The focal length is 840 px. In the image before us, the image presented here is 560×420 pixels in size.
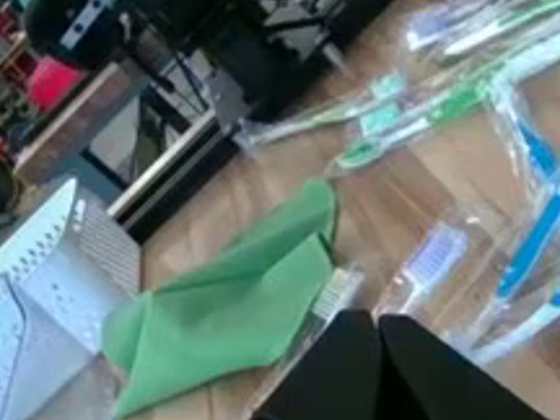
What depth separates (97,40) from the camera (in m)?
0.591

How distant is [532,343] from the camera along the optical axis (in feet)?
1.060

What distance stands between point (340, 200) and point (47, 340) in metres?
0.262

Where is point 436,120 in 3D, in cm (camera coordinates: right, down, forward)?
(9.6, -5.4, 51.0)

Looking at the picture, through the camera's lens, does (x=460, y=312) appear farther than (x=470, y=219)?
No

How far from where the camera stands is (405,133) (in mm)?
526

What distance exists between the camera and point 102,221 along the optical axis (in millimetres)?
727

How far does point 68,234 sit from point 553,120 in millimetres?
384

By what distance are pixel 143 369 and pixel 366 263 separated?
0.563 ft

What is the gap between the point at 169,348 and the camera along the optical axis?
507 millimetres

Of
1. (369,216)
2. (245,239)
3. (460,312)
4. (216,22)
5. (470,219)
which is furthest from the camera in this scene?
(216,22)

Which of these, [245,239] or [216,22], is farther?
[216,22]

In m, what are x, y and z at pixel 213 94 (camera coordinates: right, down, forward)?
(-0.061, -0.108, 0.788)

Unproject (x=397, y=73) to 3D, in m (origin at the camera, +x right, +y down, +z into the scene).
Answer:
(0.084, -0.096, 0.594)

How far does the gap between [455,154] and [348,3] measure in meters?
0.306

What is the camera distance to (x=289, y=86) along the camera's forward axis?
0.748 m

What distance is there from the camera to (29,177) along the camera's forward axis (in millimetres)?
1842

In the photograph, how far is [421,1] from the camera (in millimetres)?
680

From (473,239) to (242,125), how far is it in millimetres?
390

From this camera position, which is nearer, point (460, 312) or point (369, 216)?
point (460, 312)

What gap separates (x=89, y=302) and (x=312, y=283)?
0.786 ft

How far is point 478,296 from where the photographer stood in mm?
368

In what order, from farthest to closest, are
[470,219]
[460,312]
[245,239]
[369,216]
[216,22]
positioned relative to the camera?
[216,22], [245,239], [369,216], [470,219], [460,312]
